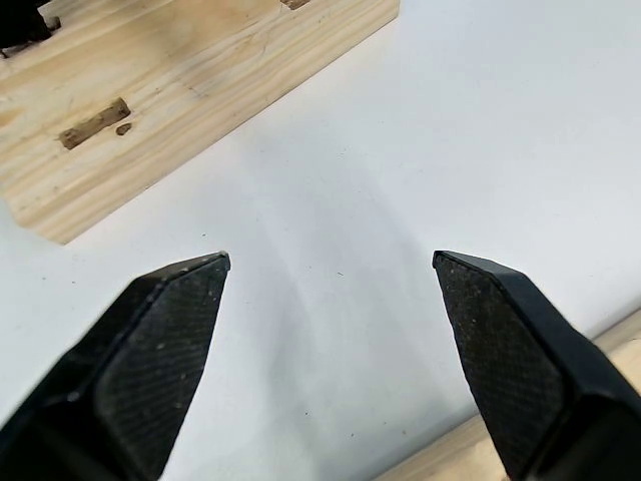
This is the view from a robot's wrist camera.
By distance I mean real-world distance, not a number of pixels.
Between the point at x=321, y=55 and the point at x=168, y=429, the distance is 0.20 meters.
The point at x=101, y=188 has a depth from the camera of 0.15 meters.
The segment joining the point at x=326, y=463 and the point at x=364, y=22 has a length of 0.23 meters.
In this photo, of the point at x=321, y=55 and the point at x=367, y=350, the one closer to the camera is the point at x=367, y=350.
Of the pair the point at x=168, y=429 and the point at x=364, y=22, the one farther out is the point at x=364, y=22.
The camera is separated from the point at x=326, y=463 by 0.12 meters.
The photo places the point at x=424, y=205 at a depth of 0.15 meters.
